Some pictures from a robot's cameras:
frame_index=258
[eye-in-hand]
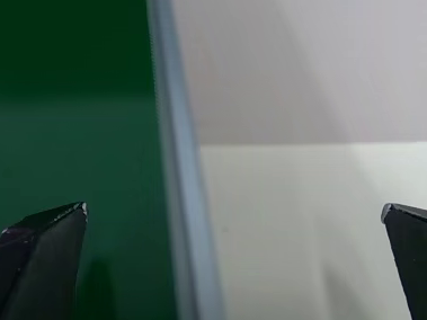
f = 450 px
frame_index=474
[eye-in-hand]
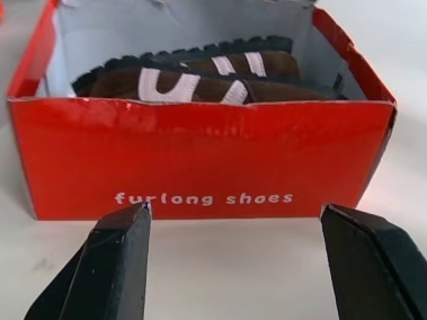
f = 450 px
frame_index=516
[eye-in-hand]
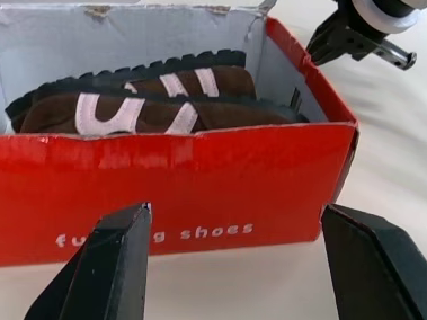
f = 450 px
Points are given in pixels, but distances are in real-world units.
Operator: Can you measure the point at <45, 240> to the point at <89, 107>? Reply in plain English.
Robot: 7.2 cm or so.
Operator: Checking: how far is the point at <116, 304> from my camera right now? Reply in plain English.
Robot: Roughly 6.2 cm from the viewpoint.
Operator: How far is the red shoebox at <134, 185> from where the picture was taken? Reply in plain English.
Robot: Roughly 20.1 cm.
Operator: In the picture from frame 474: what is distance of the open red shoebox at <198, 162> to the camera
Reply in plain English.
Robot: Its depth is about 23.3 cm.
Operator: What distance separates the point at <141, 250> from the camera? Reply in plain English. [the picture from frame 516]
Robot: Estimated at 8.7 cm.
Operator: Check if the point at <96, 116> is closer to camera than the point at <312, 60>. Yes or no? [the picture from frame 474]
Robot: Yes
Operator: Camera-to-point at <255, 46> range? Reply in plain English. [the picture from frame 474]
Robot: Roughly 31.3 cm from the viewpoint.
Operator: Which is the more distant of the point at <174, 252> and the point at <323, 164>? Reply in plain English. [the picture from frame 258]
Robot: The point at <323, 164> sits farther back.
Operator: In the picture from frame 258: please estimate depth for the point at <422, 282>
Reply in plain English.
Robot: Roughly 8.9 cm from the viewpoint.
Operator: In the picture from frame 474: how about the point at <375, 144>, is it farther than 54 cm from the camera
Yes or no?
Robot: No
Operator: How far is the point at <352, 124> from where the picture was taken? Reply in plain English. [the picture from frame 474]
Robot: Estimated at 23.0 cm.
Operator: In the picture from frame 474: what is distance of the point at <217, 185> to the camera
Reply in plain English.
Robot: Looks like 24.4 cm.
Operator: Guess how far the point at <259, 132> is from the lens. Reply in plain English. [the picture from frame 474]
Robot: Close to 22.6 cm.
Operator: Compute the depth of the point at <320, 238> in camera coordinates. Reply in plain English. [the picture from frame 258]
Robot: Close to 16.4 cm.
